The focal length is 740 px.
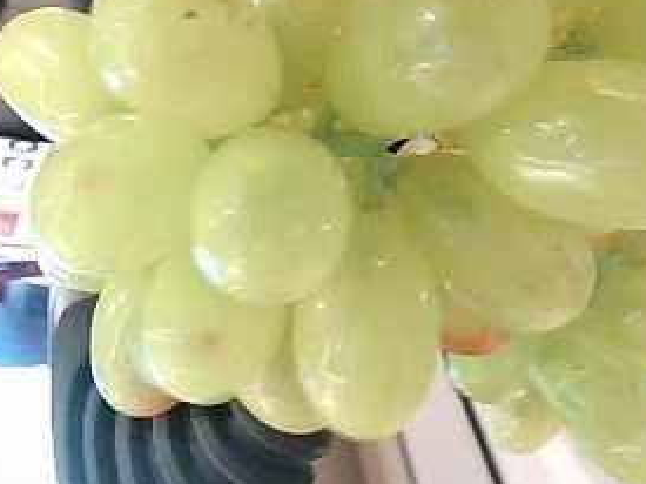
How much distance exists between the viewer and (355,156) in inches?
4.21

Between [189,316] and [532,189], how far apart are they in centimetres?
4.8

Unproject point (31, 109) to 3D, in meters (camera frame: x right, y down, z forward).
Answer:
(-0.047, -0.021, 0.114)

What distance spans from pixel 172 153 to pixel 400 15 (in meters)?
0.036

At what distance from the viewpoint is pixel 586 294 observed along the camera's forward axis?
0.106m

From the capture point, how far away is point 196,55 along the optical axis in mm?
93

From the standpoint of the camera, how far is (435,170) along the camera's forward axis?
0.105m

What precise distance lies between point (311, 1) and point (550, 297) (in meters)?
0.052

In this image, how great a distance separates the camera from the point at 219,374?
0.346 ft

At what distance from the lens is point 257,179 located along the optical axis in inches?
3.62

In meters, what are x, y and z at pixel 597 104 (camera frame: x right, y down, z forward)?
(0.032, -0.016, 0.088)

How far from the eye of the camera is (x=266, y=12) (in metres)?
0.102

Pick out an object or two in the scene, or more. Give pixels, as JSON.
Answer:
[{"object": "grapes", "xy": [440, 45]}]

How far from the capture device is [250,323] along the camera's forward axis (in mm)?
104
